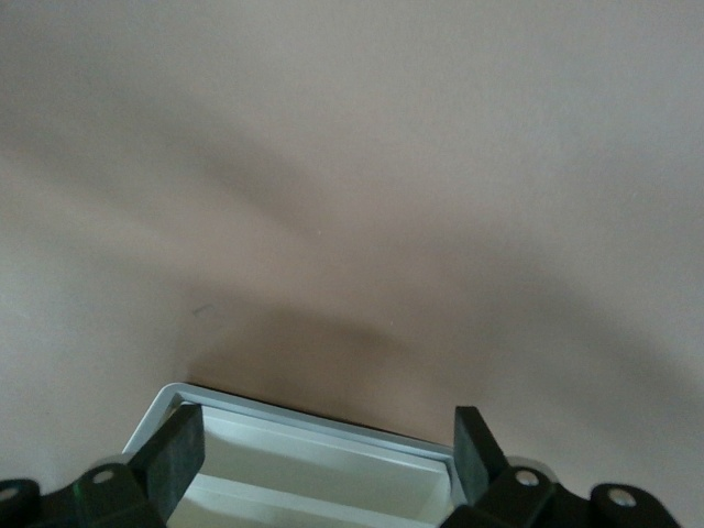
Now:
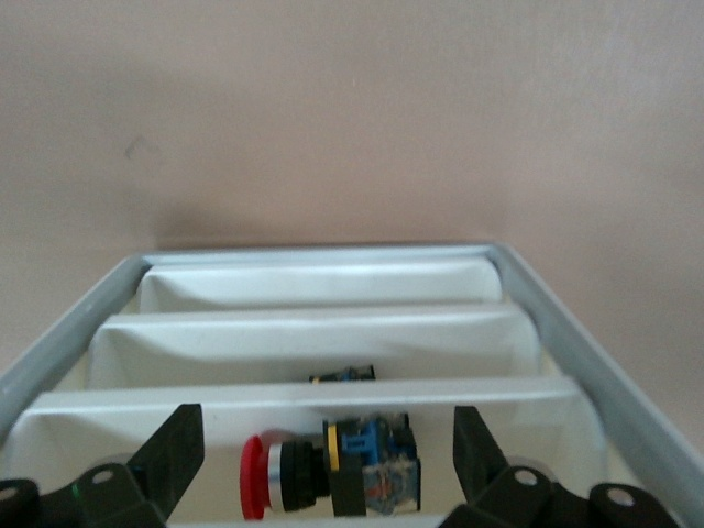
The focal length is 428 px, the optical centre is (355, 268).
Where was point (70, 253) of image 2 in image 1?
[111, 360]
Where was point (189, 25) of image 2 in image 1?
[282, 251]
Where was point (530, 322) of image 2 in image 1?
out of view
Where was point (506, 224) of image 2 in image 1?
hidden
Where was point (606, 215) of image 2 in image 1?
[537, 454]
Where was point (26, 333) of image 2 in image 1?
[39, 403]
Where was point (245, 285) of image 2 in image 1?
[252, 435]
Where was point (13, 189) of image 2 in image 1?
[86, 305]
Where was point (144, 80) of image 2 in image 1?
[231, 272]
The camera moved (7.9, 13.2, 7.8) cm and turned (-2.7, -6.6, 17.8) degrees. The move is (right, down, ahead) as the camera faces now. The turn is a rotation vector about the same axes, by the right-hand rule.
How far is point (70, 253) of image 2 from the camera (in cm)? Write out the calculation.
In image 1: (111, 360)
Lens distortion: small
Without the rotation = (111, 360) rotated by (2.7, 6.6, -17.8) degrees = (208, 393)
Disparity in y = 393 - 253 = 140 px
Pixels from centre = 393 - 268 = 125 px
Depth = (focal length × move down - pixels from centre × move ahead) / disparity = (428 × 13.2 - 125 × 7.8) / 140 = (5649.6 - 975) / 140 = 4674.6 / 140 = 33.4 cm
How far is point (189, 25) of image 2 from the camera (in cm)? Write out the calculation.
In image 1: (282, 251)
Lens distortion: small
Without the rotation = (282, 251) rotated by (2.7, 6.6, -17.8) degrees = (326, 247)
Disparity in y = 247 - 25 = 222 px
Pixels from centre = 247 - 268 = -21 px
Depth = (focal length × move down - pixels from centre × move ahead) / disparity = (428 × 13.2 - (-21) × 7.8) / 222 = (5649.6 - (-163.8)) / 222 = 5813.4 / 222 = 26.2 cm
